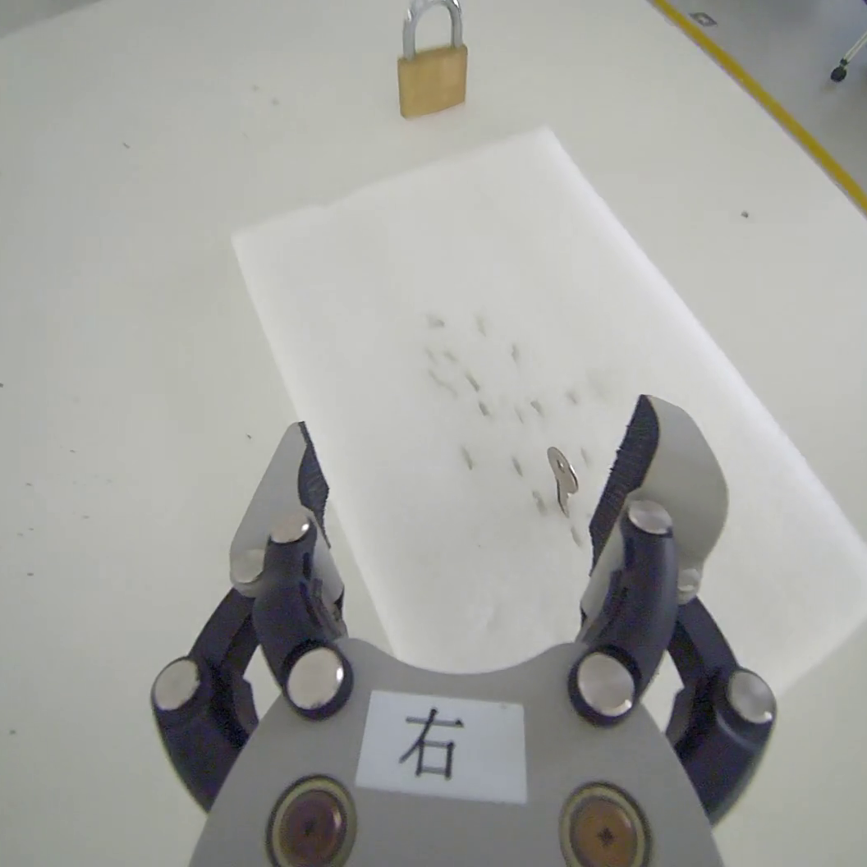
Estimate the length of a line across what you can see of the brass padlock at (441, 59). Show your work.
Real size ≈ 4.2 cm
Edge pixels: (398, 59), (466, 59)
Size in the image = 466 - 398 = 68 px
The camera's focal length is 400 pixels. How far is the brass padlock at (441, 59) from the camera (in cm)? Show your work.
Depth = focal length × real size / size in the image = 400 × 4.2 / 68 = 24.7 cm
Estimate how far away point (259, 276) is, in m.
0.202
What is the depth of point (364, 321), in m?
0.191
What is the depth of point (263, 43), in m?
0.284
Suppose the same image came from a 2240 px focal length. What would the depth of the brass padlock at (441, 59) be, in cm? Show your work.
Depth = focal length × real size / size in the image = 2240 × 4.2 / 68 = 138.4 cm
